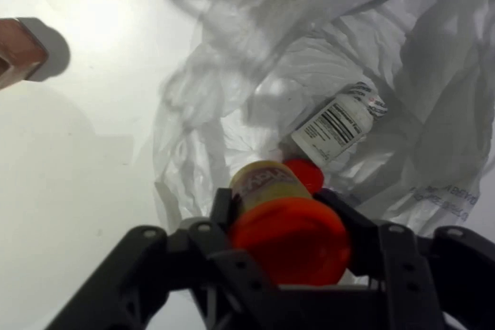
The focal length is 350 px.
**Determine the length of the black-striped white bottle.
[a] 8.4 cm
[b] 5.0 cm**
[a]

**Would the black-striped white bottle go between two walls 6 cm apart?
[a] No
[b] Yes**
[b]

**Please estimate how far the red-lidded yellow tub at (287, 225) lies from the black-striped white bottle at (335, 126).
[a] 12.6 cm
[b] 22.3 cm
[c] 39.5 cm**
[b]

